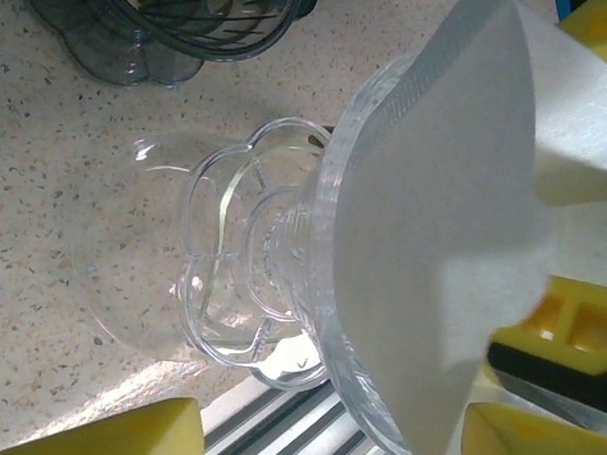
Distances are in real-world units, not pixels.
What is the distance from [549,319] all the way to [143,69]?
0.227 m

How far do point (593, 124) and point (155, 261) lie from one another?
0.223 meters

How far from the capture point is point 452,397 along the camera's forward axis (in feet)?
0.344

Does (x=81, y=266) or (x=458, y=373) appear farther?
(x=81, y=266)

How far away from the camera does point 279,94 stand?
1.083 feet

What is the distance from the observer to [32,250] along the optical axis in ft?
0.777

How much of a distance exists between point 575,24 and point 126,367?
242 mm

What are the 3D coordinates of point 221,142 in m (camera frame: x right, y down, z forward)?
(-0.047, -0.049, 0.301)

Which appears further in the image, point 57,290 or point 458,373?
point 57,290

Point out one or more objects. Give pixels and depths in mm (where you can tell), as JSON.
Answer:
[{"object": "white paper coffee filter", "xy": [456, 240], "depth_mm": 98}, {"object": "clear glass dripper", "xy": [251, 273]}]

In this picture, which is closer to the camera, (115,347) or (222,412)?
(115,347)

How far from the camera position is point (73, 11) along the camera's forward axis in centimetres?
24.2

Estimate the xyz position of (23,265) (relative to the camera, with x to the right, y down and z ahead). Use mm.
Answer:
(-126, 17, 234)

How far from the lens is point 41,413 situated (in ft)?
0.775

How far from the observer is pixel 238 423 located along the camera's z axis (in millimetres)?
301

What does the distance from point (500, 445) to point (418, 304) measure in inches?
1.38

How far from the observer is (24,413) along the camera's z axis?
23.2cm

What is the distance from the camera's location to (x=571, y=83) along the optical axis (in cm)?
9.6
